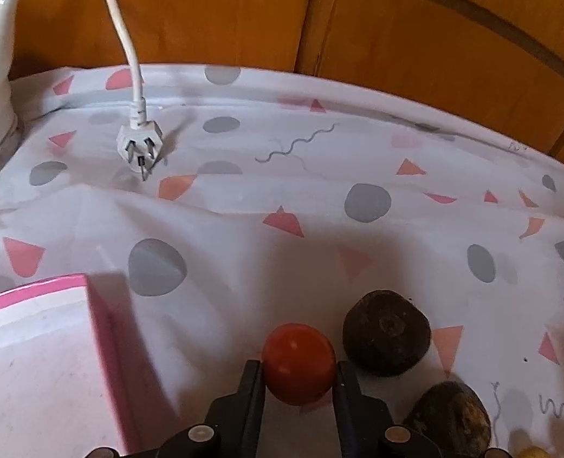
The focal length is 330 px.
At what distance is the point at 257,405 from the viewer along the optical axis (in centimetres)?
9.0

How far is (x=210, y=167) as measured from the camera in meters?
0.222

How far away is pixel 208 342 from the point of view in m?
0.130

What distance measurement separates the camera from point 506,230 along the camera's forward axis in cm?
23.6

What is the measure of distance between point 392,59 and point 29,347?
0.376 m

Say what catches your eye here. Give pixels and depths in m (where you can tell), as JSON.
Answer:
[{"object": "white cloth", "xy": [245, 208], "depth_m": 0.196}, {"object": "red tomato", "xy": [299, 362], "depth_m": 0.104}, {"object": "worktop", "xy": [408, 164], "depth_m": 0.269}, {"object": "pink-rimmed box", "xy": [1, 381]}]

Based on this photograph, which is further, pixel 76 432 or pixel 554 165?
pixel 554 165

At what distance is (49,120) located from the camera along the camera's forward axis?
24.9 cm

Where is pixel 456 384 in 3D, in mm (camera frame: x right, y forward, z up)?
(81, 126, -69)

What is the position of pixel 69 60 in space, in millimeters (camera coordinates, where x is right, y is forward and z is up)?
(-220, 265, 186)

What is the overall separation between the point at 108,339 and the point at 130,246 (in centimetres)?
4.8

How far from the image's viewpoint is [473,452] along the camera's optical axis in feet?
0.334

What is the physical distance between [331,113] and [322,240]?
158 mm

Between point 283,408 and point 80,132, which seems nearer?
point 283,408

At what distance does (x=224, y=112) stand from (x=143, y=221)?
0.515 feet

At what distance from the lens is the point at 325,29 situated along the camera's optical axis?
283mm

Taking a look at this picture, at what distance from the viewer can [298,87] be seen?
0.289m

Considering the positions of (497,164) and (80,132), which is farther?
(497,164)
